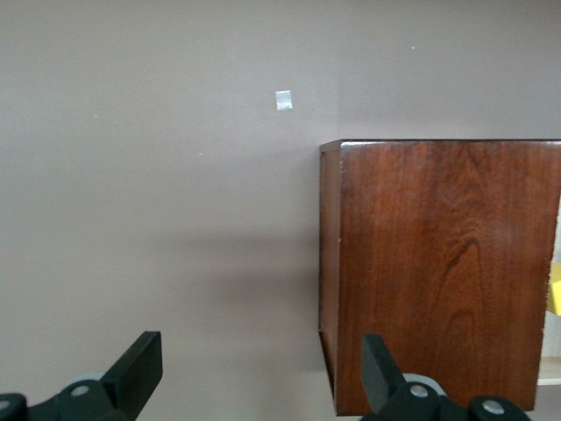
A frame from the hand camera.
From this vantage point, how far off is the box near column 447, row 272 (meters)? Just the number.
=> 0.396
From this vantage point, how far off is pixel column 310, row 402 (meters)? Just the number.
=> 0.651
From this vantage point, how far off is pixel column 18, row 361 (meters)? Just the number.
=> 0.625
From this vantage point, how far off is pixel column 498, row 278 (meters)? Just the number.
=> 0.399
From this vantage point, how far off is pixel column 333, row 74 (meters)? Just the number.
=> 0.559
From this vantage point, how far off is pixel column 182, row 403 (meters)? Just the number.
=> 0.645
